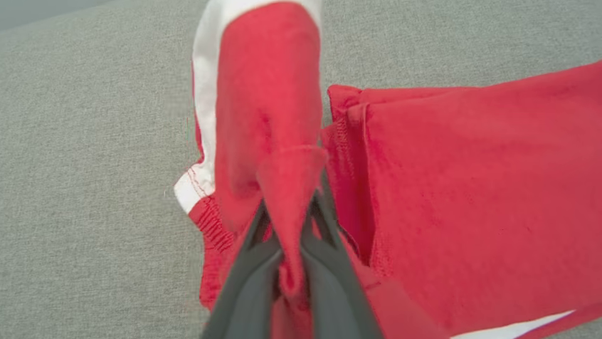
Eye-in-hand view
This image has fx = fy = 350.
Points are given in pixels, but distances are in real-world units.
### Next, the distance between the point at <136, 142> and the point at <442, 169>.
0.221 meters

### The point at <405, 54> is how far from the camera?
0.280 meters

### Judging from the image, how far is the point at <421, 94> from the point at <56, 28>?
0.358 meters

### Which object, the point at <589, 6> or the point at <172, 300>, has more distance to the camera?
the point at <589, 6>

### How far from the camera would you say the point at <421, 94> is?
0.231 meters

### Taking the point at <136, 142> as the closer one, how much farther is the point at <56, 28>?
0.069 meters

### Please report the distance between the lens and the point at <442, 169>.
0.206 meters

